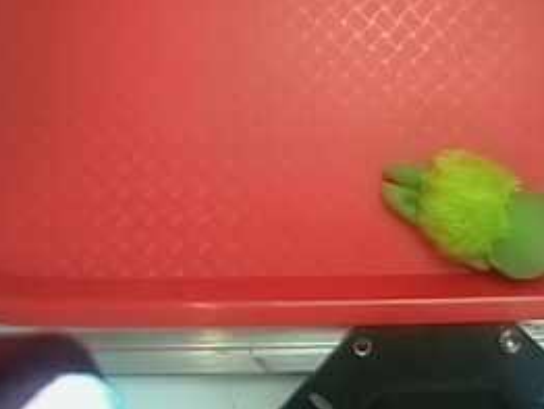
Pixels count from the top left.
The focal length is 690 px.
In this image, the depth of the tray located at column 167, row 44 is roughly thirty centimetres.
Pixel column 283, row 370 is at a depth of thirty centimetres.
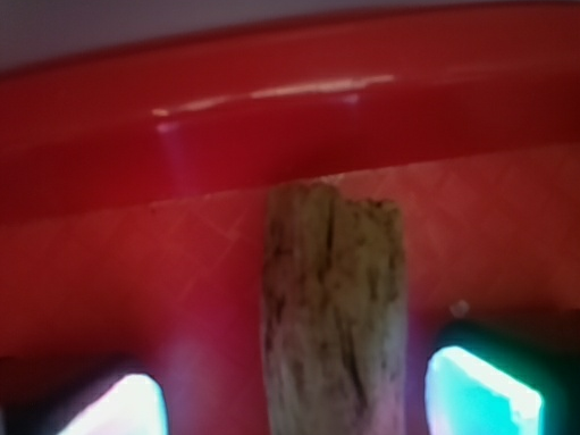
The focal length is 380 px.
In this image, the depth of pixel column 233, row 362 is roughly eight centimetres.
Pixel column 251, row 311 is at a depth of nine centimetres.
